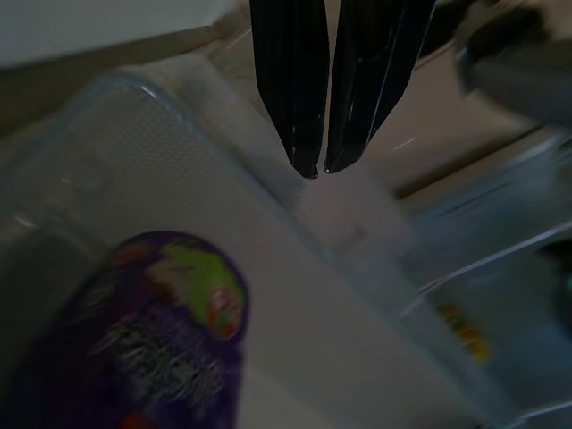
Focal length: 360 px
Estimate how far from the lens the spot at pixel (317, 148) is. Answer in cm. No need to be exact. ~9 cm.
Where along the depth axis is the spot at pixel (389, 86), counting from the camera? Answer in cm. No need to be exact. ~7 cm.
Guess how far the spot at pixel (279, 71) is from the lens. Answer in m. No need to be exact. ~0.07 m.
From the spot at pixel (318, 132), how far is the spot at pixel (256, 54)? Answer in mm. ~23 mm.
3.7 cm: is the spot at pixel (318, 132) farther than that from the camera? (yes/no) Yes.
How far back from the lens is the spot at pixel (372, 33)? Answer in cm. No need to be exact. ~7 cm.
